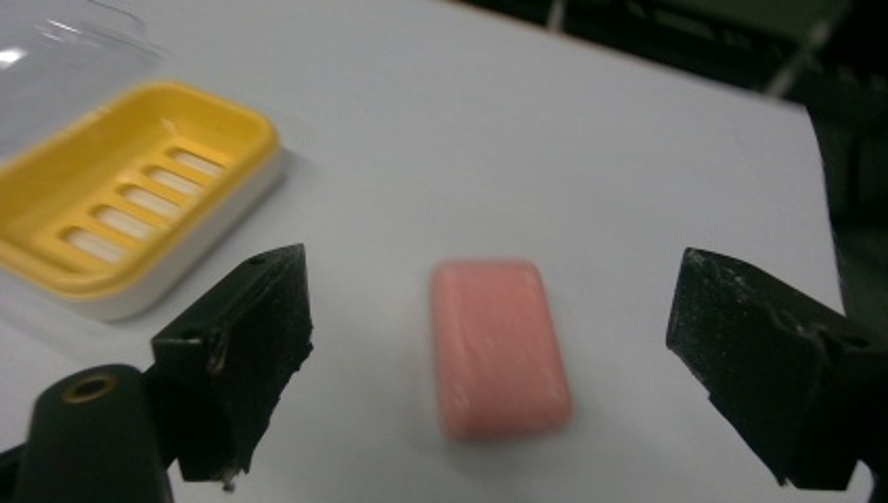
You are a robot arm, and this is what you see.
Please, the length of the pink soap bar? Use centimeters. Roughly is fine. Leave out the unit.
8
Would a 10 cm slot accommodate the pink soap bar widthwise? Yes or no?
yes
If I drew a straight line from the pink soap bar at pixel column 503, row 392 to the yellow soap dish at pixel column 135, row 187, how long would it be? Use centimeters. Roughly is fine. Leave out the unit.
22
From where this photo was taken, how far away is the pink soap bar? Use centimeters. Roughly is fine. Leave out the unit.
18
